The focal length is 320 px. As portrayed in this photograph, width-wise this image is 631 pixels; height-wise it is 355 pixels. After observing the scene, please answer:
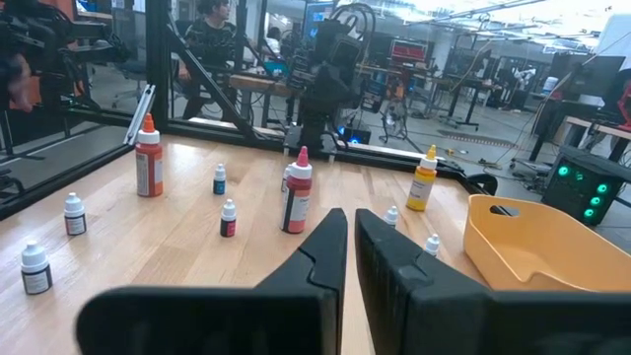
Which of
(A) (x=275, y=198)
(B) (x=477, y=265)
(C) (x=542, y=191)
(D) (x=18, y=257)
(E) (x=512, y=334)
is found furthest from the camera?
(C) (x=542, y=191)

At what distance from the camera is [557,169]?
11.135 ft

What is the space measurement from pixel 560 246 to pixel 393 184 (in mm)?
310

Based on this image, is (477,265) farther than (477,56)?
No

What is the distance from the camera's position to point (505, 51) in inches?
170.89

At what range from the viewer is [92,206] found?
1.408 feet

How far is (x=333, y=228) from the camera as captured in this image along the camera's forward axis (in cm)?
9.0

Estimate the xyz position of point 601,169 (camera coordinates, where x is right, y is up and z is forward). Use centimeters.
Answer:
(275.8, 7.9, 300.5)

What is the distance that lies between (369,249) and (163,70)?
0.755m

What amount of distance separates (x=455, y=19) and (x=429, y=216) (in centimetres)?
464.5

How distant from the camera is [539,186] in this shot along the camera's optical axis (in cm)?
382.3

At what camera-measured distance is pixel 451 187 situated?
72.3 centimetres

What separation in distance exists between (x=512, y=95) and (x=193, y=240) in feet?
17.165

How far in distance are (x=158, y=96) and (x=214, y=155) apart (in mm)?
204

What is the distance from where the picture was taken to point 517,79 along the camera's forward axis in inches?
174.19

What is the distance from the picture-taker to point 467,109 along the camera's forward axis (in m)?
4.818

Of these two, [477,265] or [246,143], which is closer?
[477,265]

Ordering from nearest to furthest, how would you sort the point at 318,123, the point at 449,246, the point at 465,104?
the point at 449,246, the point at 318,123, the point at 465,104

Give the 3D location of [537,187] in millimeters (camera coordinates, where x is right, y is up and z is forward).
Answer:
(2708, -124, 3789)

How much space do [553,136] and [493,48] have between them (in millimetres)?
1434

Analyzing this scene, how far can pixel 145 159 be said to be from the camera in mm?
455

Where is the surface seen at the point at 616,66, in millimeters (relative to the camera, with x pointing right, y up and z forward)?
(3343, 1210, 3476)
